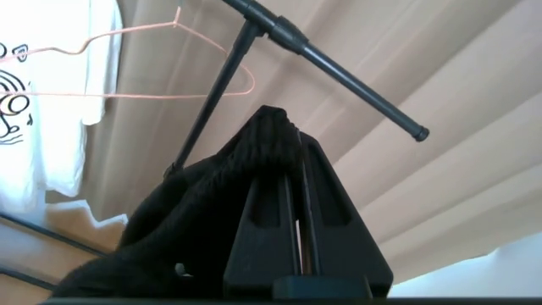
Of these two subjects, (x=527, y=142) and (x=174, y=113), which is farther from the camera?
(x=174, y=113)

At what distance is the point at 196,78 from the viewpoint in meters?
0.686

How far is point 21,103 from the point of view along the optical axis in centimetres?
56.1

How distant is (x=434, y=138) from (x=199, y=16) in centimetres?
56.8

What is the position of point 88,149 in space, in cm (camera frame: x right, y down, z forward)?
(-54.6, -0.7, 81.9)

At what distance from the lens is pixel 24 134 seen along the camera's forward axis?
610mm

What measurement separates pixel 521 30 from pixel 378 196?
0.482 meters

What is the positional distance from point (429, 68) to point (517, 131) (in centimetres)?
20.9

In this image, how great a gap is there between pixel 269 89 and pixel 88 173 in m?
0.693

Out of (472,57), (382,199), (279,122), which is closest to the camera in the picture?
(279,122)

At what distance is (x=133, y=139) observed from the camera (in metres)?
0.872

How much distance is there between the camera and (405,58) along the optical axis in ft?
1.688

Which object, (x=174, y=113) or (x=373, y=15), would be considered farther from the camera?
(x=174, y=113)

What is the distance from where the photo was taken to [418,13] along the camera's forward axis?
46.0cm

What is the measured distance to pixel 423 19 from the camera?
464mm

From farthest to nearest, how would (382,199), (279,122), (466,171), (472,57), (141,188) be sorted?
(141,188) > (382,199) > (466,171) > (472,57) > (279,122)

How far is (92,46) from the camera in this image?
55.8 centimetres

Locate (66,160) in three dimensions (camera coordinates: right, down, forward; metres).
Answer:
(-0.577, 0.025, 0.771)

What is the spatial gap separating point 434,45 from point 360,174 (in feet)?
1.226

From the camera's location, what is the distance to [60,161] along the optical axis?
763mm

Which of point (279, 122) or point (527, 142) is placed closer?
point (279, 122)

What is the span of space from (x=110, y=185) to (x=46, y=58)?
584 millimetres

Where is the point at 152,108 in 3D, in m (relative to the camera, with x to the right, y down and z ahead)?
(-0.347, -0.126, 0.807)
